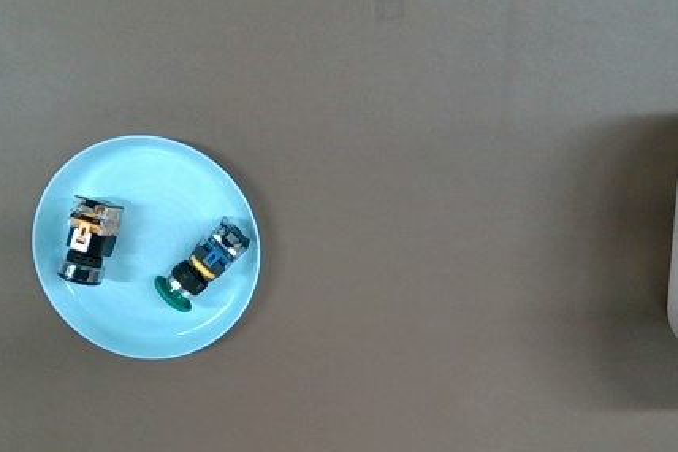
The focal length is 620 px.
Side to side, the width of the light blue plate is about 185 mm.
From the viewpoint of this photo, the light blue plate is 500 mm away.
